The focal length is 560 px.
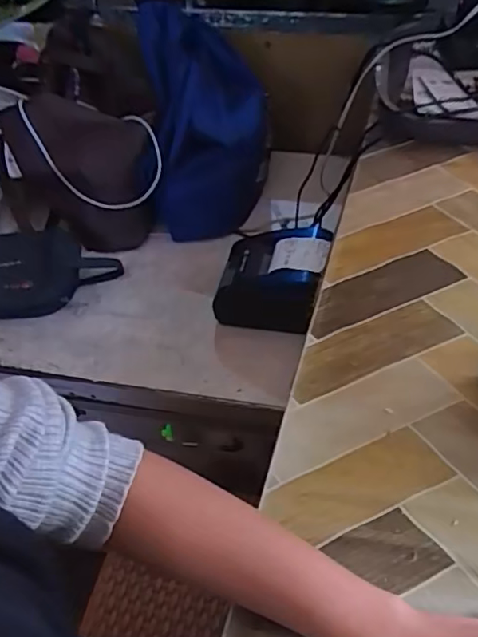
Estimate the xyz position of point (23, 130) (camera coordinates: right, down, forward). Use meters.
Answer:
(-0.266, -0.230, 0.761)

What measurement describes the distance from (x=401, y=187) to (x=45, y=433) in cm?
46.2

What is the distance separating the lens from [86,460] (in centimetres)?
32.7

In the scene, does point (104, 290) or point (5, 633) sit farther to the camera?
point (104, 290)

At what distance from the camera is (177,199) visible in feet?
2.66

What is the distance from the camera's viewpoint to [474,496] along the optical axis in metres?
0.38

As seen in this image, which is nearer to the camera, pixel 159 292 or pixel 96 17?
pixel 159 292

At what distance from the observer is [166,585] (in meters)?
0.68

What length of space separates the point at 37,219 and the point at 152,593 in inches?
22.86

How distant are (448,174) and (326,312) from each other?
24.2 centimetres

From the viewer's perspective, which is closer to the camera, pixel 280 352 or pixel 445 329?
pixel 445 329

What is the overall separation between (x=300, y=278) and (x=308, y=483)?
12.47 inches

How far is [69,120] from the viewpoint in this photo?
0.80 m

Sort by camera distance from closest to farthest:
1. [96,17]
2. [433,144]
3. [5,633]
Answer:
1. [5,633]
2. [433,144]
3. [96,17]

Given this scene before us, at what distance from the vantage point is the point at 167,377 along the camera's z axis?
2.309 ft

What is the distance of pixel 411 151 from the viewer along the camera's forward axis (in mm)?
661

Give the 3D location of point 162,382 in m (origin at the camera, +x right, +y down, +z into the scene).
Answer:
(-0.093, 0.081, 0.698)

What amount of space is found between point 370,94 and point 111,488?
0.62 m

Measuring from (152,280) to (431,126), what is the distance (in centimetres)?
40.8

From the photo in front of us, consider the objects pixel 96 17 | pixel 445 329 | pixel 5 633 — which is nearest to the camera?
pixel 5 633

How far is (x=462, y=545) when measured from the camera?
0.36 meters

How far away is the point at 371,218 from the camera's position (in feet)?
1.91

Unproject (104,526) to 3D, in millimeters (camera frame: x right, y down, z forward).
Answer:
(-81, 125, 334)
